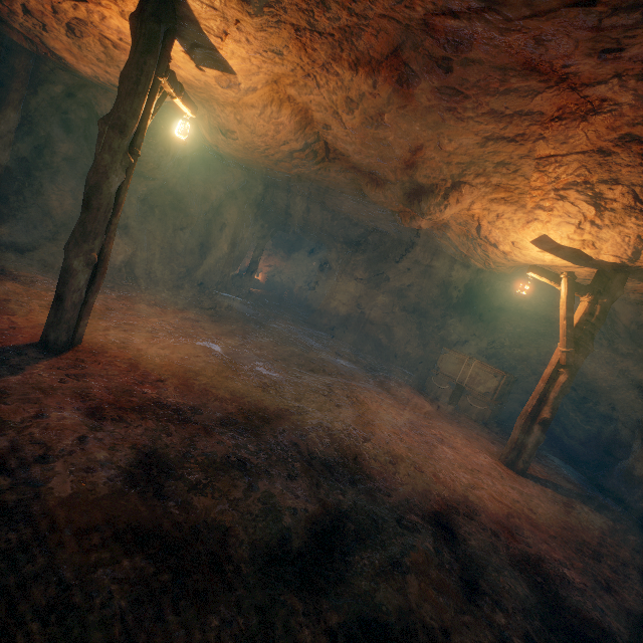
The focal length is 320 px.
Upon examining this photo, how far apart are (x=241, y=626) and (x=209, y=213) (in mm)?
14278

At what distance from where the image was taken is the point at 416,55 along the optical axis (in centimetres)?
418

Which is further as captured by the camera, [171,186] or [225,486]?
[171,186]

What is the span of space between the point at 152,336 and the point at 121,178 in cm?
294

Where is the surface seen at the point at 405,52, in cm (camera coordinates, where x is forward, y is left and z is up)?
(420, -109, 351)

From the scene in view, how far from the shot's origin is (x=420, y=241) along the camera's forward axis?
12.8 m

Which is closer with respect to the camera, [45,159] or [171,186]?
[45,159]

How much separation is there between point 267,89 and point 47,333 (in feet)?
19.0

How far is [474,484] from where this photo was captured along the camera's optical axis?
553 cm

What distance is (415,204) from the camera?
25.4 ft

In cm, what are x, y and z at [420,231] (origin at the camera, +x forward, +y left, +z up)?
(1120, -345, 313)

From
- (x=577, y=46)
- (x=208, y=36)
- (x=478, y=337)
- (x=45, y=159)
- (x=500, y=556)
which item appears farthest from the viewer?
(x=478, y=337)

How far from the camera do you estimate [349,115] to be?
585 centimetres

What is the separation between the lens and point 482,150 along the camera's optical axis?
538 centimetres

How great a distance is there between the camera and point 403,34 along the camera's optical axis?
3.93 meters

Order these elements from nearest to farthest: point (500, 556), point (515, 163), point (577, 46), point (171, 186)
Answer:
point (577, 46) → point (500, 556) → point (515, 163) → point (171, 186)

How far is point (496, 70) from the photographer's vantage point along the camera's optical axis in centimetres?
396

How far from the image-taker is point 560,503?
6.27 meters

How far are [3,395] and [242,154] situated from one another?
7378mm

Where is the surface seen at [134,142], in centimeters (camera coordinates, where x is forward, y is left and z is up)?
(435, 253, 243)

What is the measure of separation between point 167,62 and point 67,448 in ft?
16.0

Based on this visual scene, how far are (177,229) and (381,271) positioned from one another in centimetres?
910
